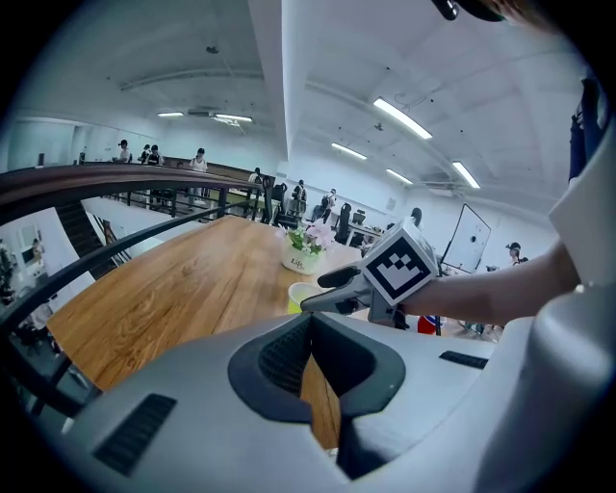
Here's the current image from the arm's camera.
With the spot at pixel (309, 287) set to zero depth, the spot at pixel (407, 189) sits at 5.22m.
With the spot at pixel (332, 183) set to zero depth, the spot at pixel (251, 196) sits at -3.30m.
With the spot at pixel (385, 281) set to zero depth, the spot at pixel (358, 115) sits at 2.77m.
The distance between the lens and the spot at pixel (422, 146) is 2.94m.
